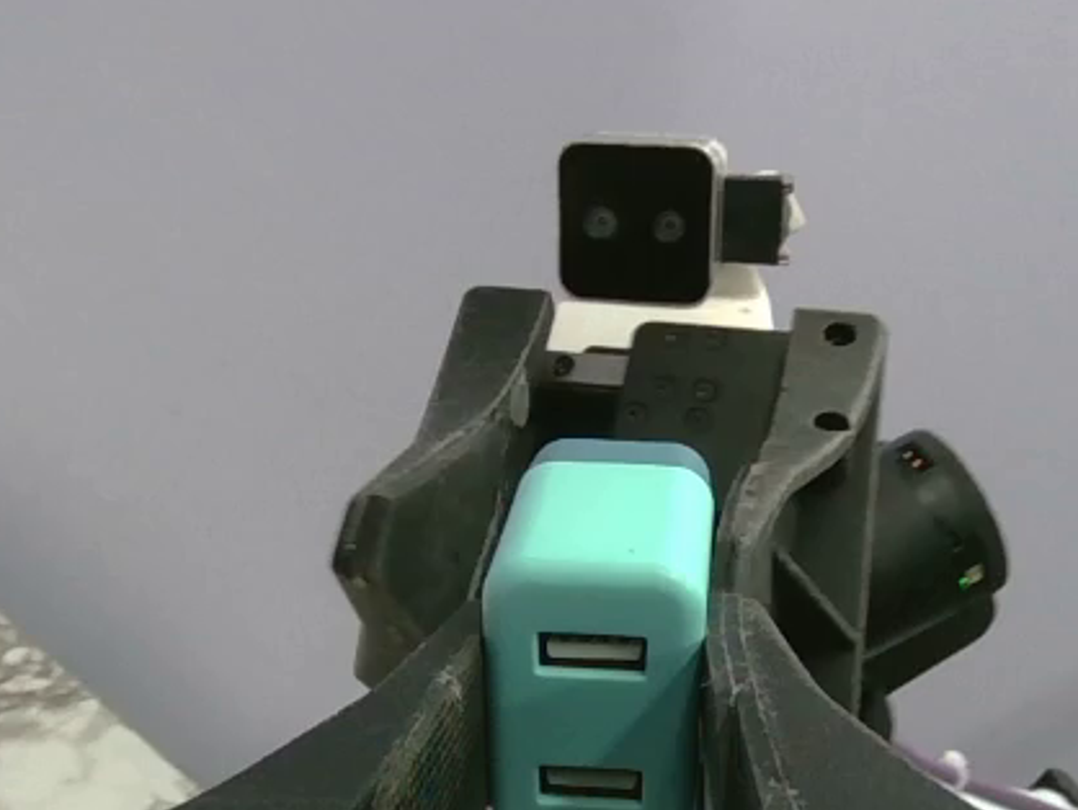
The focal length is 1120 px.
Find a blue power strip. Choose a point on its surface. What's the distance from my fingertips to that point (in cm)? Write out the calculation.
Where the fingertips would meet: at (600, 622), depth ≈ 14.9 cm
Blue power strip: at (602, 558), depth ≈ 12.7 cm
Forward = object depth − fingertip depth = 12.7 − 14.9 = -2.2 cm
Right of the fingertips ≈ 0.1 cm
Down from the fingertips ≈ -1.0 cm
Total distance = √(forward² + right² + down²) = √((-2.2)² + 0.1² + (-1.0)²) = 2.4 cm
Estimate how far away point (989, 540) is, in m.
0.332
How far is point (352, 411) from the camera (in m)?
0.727
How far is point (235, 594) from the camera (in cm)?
75.0
